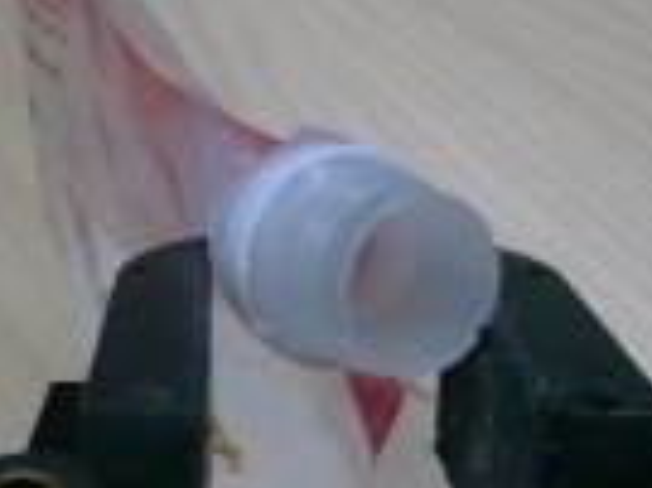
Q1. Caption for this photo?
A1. Gripper jaws around an uncapped pouch's neck

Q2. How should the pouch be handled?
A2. Grip it by its rigid neck and avoid squeezing the soft body, in case anything inside spills out.

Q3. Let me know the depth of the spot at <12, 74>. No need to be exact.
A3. 36 cm

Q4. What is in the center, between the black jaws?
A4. An open, translucent plastic spout

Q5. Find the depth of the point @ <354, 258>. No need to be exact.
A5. 8 cm

